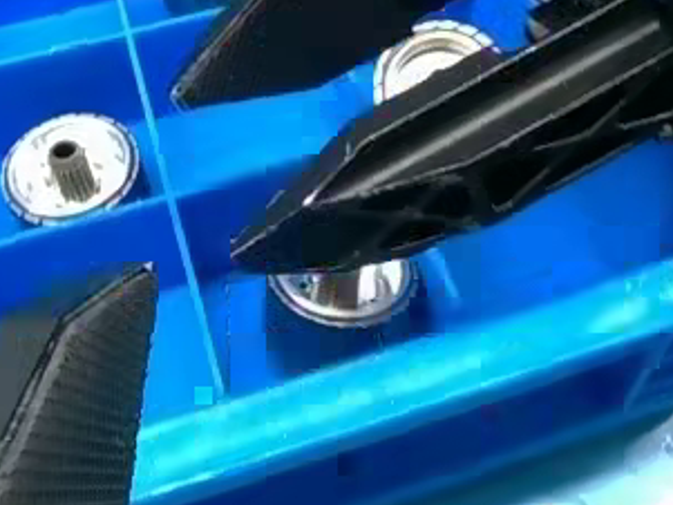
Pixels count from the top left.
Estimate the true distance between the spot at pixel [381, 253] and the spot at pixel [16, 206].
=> ~12 centimetres.
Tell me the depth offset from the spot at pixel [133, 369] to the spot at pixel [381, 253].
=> ~5 centimetres.
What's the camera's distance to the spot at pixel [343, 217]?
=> ~14 centimetres.
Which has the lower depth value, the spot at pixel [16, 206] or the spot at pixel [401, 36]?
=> The spot at pixel [401, 36].
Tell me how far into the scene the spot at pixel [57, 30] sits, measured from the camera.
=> ~29 centimetres.
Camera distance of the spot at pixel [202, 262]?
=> ~23 centimetres.
